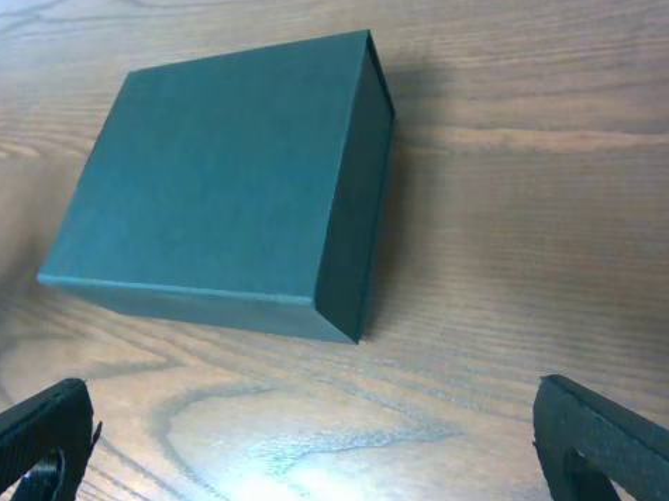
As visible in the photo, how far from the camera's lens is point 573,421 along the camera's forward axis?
0.08 metres

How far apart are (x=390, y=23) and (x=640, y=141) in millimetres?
216

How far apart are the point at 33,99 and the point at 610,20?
618 mm

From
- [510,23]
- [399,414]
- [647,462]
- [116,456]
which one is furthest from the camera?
[510,23]

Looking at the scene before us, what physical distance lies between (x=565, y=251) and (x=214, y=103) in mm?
235

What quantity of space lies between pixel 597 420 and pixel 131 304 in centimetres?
28.6

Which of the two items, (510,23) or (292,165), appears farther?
(510,23)

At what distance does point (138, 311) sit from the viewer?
321mm

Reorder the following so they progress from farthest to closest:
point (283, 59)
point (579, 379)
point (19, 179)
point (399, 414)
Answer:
point (19, 179) > point (283, 59) > point (399, 414) > point (579, 379)

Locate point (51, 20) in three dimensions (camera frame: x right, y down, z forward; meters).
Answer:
(-0.406, -0.331, 0.623)

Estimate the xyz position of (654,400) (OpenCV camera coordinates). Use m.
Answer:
(0.157, 0.074, 0.233)

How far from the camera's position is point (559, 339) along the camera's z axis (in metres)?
0.26

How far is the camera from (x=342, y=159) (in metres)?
0.24

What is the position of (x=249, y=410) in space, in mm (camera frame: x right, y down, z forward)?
(-56, 105, 299)

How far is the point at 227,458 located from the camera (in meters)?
0.29

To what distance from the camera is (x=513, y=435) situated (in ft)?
0.81

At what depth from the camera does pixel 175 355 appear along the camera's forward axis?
0.33m

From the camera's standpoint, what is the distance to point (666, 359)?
23.8 centimetres

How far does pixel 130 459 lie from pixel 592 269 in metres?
0.32

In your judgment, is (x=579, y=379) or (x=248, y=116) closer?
(x=579, y=379)

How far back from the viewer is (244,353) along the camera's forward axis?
1.037 feet

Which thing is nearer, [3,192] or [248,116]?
[248,116]

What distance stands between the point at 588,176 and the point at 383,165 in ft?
0.41
